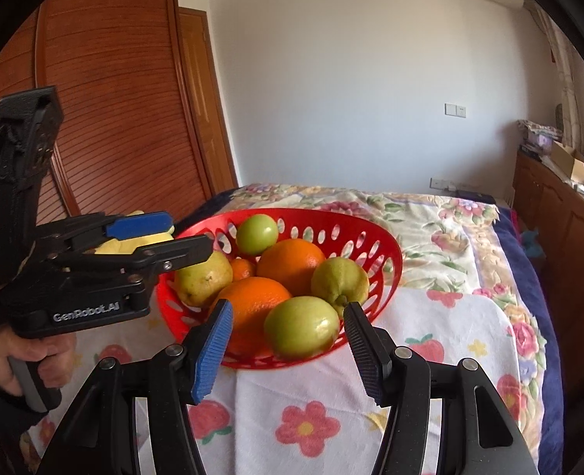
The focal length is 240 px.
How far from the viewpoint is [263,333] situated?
0.18 meters

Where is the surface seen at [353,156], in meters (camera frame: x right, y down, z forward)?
(0.492, -0.652, 1.799)

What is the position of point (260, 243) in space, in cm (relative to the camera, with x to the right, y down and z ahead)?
(-3.8, 0.7, 28.9)

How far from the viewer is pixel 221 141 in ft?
6.56

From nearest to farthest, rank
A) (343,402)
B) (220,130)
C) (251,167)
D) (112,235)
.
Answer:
1. (112,235)
2. (343,402)
3. (220,130)
4. (251,167)

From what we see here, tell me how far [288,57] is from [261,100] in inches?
18.17

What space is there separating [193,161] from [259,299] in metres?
1.10

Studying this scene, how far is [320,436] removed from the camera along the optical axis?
15.4 cm

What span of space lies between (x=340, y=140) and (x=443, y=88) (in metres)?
0.94

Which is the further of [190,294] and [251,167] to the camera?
[251,167]

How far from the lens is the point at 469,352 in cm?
18.7

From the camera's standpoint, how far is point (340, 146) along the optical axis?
5.886 ft

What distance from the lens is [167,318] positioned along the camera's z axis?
181 millimetres

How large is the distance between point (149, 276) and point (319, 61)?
1.92 m

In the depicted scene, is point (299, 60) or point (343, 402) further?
point (299, 60)

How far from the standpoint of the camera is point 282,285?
0.22m

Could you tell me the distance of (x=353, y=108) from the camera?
62.06 inches

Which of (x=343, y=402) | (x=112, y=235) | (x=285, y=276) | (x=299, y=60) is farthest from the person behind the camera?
(x=299, y=60)

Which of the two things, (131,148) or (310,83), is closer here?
(131,148)

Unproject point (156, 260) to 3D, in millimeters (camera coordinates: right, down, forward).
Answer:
(-73, 12, 114)

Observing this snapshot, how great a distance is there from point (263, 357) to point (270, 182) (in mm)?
2157

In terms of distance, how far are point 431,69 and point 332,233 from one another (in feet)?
5.66

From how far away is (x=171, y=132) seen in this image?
0.92 meters
